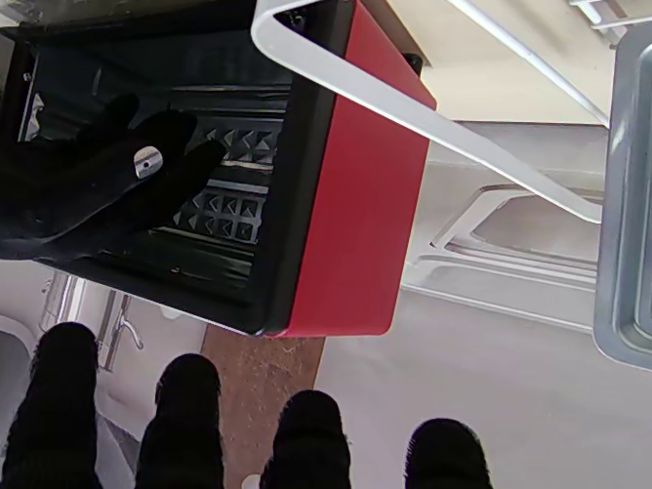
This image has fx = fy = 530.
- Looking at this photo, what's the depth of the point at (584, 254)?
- Around 492 millimeters.
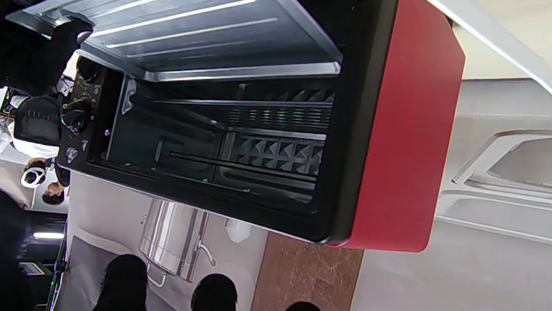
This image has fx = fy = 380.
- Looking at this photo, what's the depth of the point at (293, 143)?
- Around 416 millimeters.
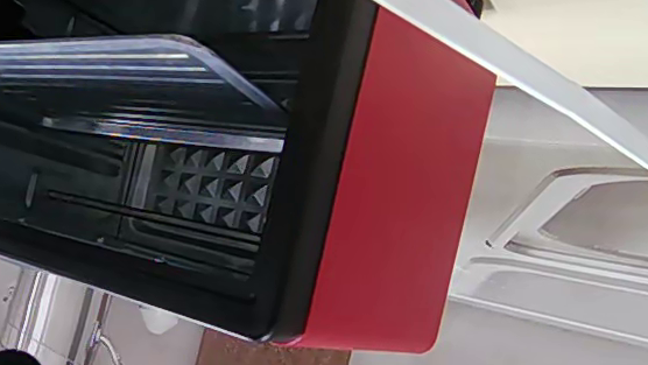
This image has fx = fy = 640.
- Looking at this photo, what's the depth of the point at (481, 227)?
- Around 509 millimeters.
